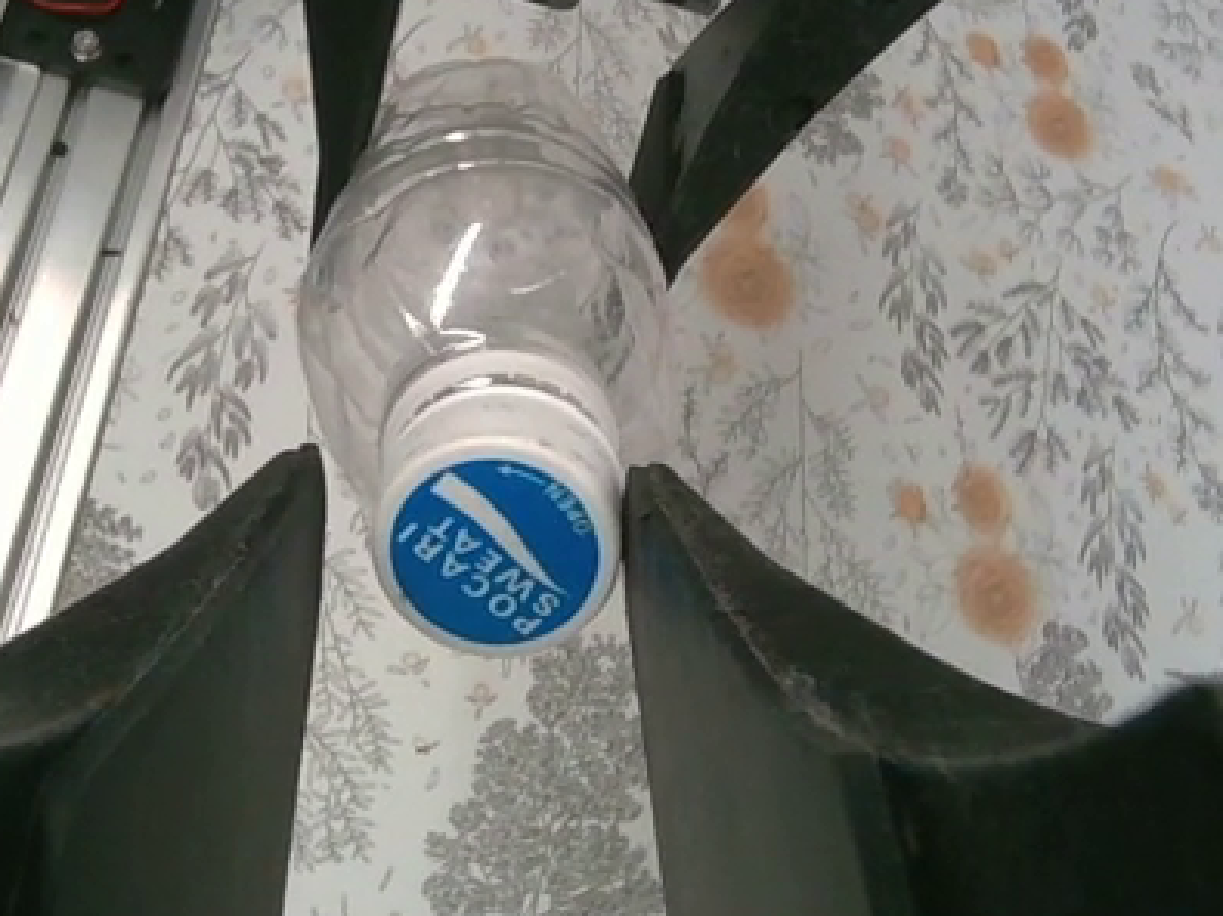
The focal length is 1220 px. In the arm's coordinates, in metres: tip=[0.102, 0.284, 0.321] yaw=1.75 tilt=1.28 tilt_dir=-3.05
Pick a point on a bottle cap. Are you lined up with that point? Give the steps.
Bottle cap: pixel (496, 540)
Spot straight below the gripper: (471, 488)
Error right in the image: about 0.003 m
Error up in the image: about -0.007 m
Image right, in the arm's axes = (cos(yaw), sin(yaw)) = (cos(1.75), sin(1.75)) = (-0.178, 0.984)
Image up, in the arm's axes = (-sin(yaw), cos(yaw)) = (-0.984, -0.178)
Move = error right * image right + error up * image up = 0.003 * (-0.178, 0.984) + (-0.007) * (-0.984, -0.178) = (0.006, 0.004) m
New position = tip + move = (0.102, 0.284) + (0.006, 0.004) = (0.108, 0.288) m
Length of the move = sqrt(0.006^2 + 0.004^2) = 0.007 m
Lined up (within 0.02 m)? 0.007 < 0.02, so yes
